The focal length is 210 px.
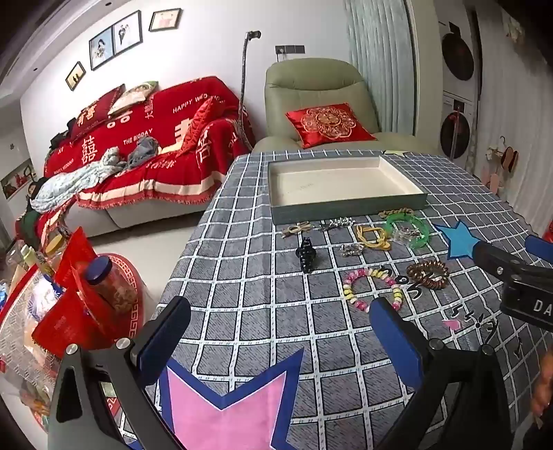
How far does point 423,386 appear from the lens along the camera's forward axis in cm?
4.3

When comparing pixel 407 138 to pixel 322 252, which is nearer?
pixel 322 252

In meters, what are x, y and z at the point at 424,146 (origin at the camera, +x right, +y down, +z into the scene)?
(0.771, -0.477, 0.865)

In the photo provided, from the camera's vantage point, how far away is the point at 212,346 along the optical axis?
0.643 ft

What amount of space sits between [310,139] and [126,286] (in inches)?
40.91

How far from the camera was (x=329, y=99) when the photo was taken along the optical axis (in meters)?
1.20

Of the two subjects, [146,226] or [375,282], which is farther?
[146,226]

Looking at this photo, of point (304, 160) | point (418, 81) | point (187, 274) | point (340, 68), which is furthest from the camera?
point (340, 68)

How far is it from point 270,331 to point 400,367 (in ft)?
0.52

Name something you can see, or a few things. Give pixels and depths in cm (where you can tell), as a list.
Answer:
- table (241, 277): 27.3 cm
- shallow tray (345, 207): 33.1 cm
- silver clip (337, 223): 33.2 cm
- green bangle (409, 230)
- brown chain (397, 212)
- brown coil hair tie (429, 273)

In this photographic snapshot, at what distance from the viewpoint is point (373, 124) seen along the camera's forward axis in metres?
1.27

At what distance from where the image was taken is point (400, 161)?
21.18 inches

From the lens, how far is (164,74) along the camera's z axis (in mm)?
1304

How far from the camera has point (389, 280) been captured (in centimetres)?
23.0

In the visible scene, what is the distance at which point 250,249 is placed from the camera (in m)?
0.31

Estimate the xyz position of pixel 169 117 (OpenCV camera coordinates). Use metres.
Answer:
(-0.868, -0.950, 1.343)

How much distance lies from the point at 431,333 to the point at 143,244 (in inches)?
61.01

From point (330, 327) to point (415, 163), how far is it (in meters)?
0.59
